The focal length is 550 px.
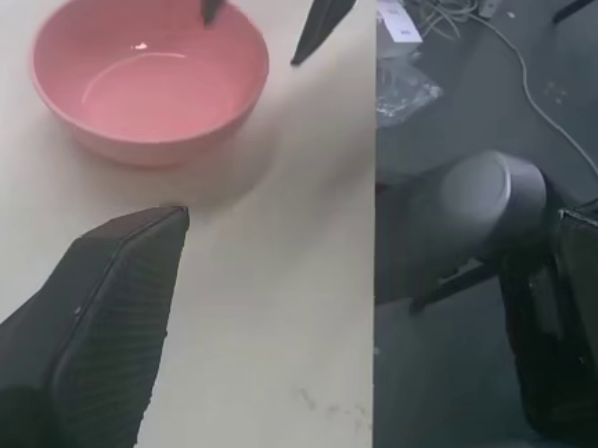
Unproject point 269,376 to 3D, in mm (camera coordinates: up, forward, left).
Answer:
(-81, 297, 15)

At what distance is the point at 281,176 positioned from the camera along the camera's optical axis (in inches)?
14.02

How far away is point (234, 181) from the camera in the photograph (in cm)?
34.8

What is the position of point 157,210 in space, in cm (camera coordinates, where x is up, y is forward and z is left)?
(0.2, 9.7, 2.5)

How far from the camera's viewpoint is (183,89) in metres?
0.365

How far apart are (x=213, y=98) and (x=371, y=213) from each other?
130 millimetres

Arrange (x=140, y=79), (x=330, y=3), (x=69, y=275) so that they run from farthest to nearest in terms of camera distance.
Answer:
(x=140, y=79)
(x=330, y=3)
(x=69, y=275)

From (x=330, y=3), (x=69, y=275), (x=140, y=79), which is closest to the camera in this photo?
(x=69, y=275)

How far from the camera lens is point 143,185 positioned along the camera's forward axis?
0.336 metres

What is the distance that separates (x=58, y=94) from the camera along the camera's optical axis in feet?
1.076

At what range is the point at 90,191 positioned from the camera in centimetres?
33.1

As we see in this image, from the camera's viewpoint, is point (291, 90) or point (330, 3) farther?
point (291, 90)

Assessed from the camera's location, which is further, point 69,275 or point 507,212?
point 507,212

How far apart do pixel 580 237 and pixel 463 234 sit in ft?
1.214

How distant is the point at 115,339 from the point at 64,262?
0.042 ft

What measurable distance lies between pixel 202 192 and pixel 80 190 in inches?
2.77

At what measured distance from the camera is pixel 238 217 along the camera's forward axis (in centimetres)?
33.8

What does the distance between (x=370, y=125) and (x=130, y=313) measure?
1.081ft

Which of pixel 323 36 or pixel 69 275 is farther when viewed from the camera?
pixel 323 36

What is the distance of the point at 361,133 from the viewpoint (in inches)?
15.01

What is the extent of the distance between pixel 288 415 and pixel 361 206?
0.446 feet

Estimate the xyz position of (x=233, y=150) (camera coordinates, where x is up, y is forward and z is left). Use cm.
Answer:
(4.9, 35.8, 4.2)

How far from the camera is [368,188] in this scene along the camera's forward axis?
0.361 m
